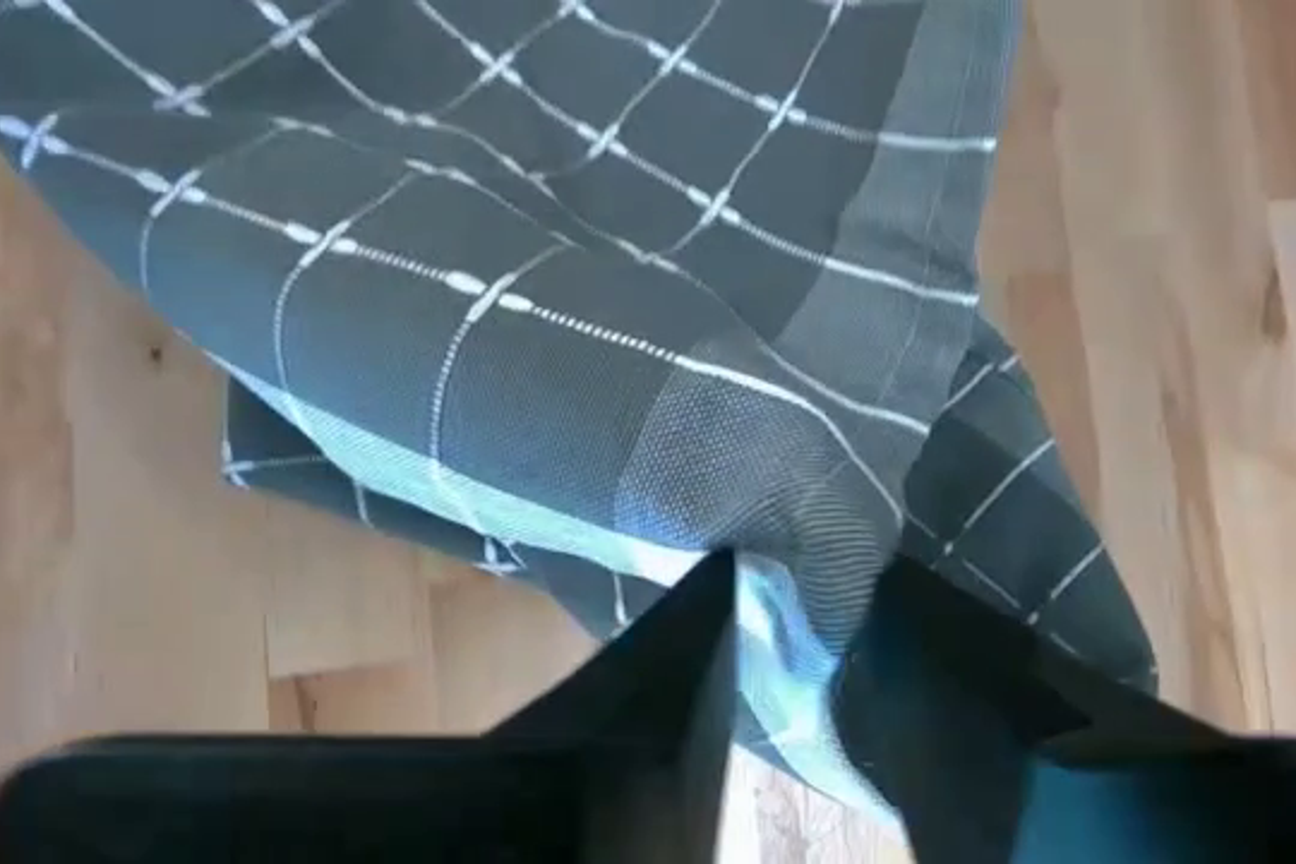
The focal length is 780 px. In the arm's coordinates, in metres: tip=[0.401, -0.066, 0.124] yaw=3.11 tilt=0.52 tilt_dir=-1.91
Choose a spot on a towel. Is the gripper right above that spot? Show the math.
Towel: pixel (790, 589)
Where the gripper would land: (807, 574)
Gap right in the picture ≈ -0.004 m
Gap up in the picture ≈ -0.002 m
Picture right, in the arm's axes = (cos(yaw), sin(yaw)) = (cos(3.11), sin(3.11)) = (-1.000, 0.032)
Picture up, in the arm's axes = (-sin(yaw), cos(yaw)) = (-0.032, -1.000)
Move = gap right × picture right + gap up × picture up = -0.004 × (-1.000, 0.032) + (-0.002) × (-0.032, -1.000) = (0.004, 0.002) m
Target = tip + move = (0.401, -0.066) + (0.004, 0.002) = (0.405, -0.064) m
Length of the move = √(0.004² + 0.002²) = 0.004 m
Lined up (within 0.02 m)? 0.004 < 0.02, so yes
